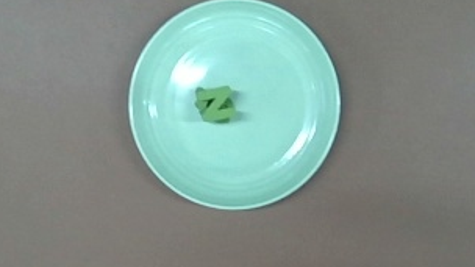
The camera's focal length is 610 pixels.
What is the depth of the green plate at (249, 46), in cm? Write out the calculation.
Actual span ≈ 20.1 cm
Edges: (128, 103), (339, 103)
Span in pixels = 339 - 128 = 211 px
Depth = focal length × actual span / span in pixels = 610 × 20.1 / 211 = 58.1 cm
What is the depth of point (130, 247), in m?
0.621
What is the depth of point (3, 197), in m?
0.618
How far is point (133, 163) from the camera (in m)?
0.610
